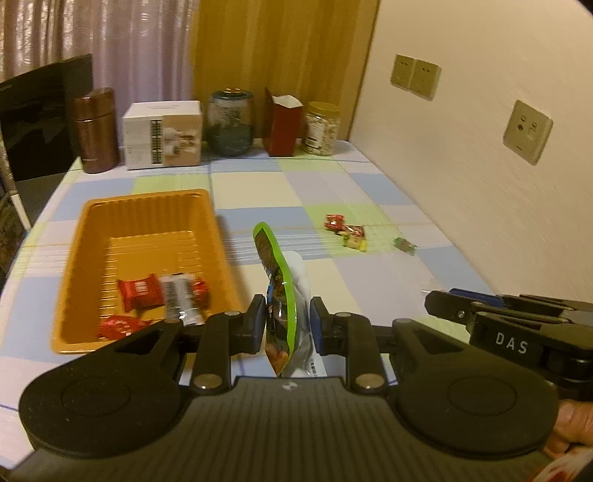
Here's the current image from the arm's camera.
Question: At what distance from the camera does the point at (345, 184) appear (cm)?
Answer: The depth is 65.5 cm.

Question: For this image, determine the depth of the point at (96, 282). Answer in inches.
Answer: It's roughly 12.5 in from the lens.

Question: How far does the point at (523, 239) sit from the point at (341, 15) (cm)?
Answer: Straight line: 73.8 cm.

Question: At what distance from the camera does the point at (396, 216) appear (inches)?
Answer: 22.7 in or so.

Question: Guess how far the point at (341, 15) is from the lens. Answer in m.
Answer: It's about 0.605 m away.

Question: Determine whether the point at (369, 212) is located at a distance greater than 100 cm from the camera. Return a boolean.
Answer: false

